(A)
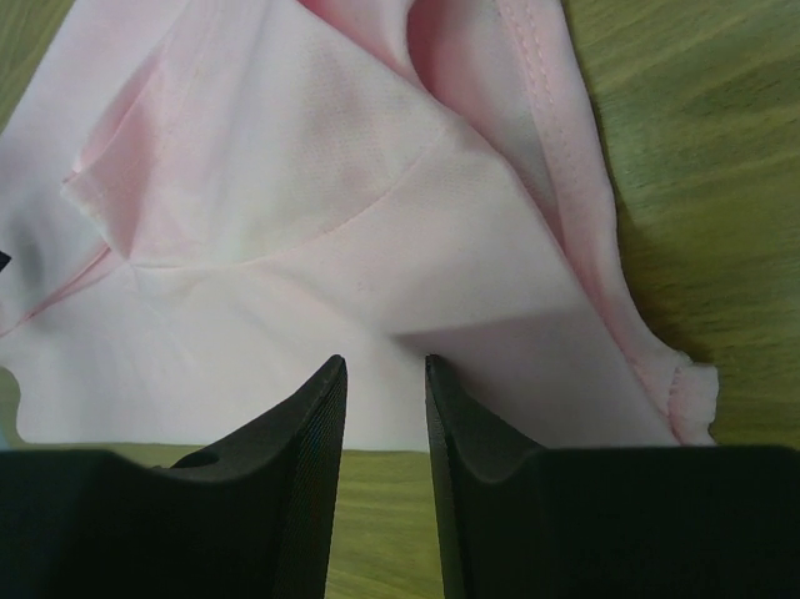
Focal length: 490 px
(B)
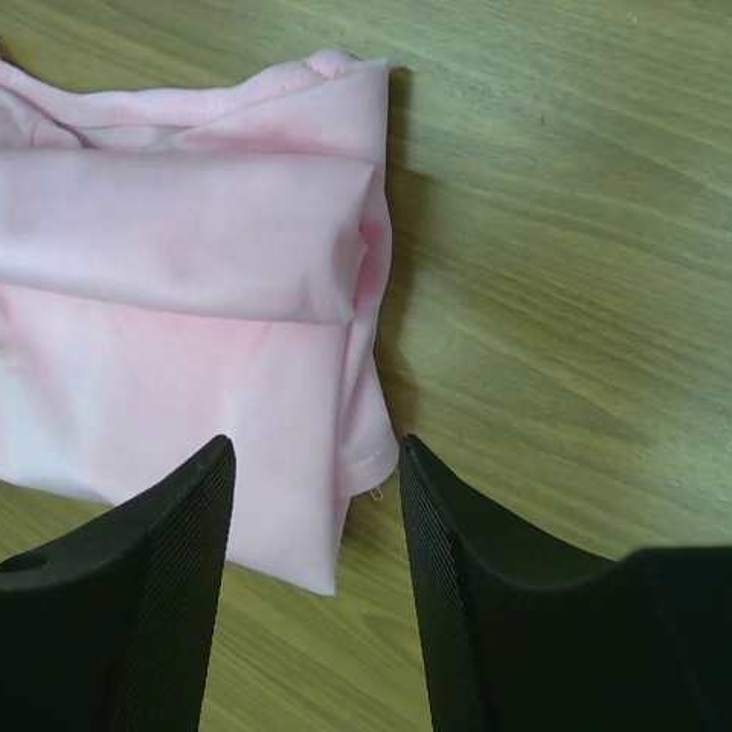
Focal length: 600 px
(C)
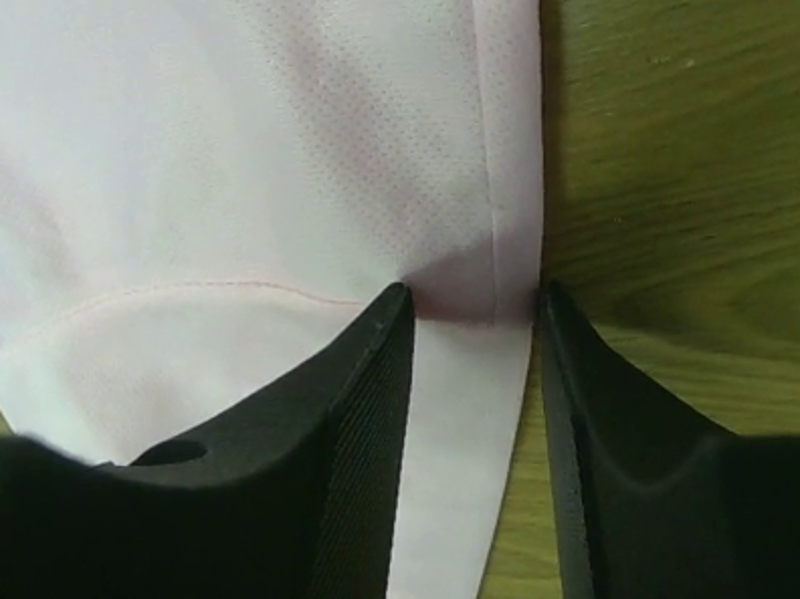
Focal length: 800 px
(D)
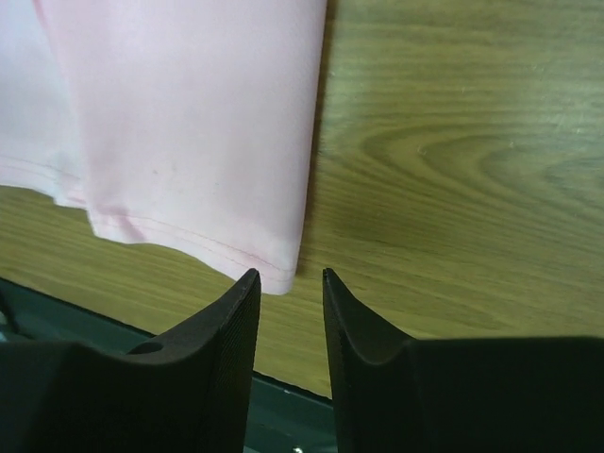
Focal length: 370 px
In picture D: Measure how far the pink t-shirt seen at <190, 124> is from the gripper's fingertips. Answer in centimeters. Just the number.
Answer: 7.8
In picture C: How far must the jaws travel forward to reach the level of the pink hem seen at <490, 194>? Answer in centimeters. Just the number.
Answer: 1.1
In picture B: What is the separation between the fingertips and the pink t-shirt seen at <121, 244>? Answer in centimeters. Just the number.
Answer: 10.1
